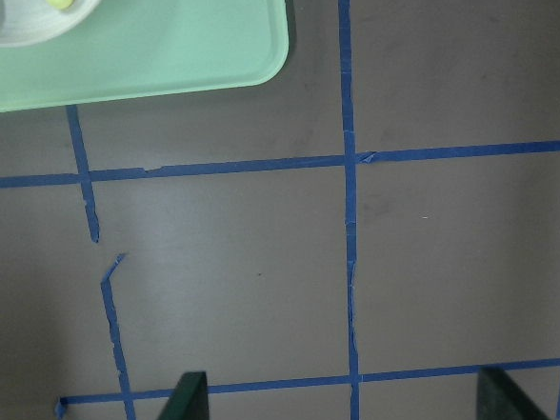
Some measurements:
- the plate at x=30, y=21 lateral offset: Left by 9in.
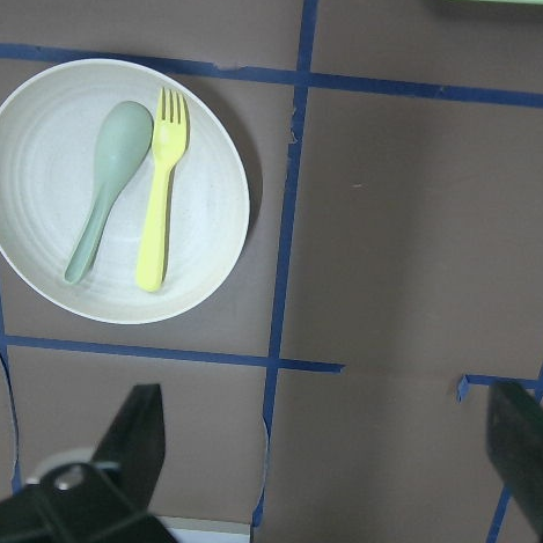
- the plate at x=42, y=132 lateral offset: Left by 8in.
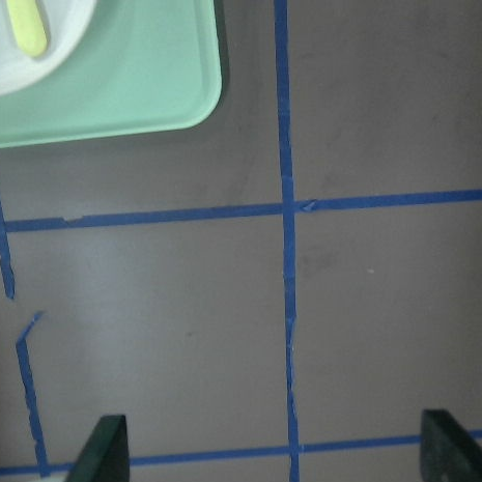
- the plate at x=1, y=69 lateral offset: Left by 8in.
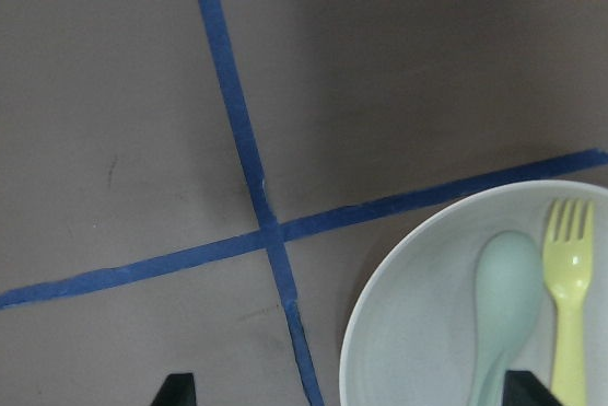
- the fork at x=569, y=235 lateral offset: Right by 5in.
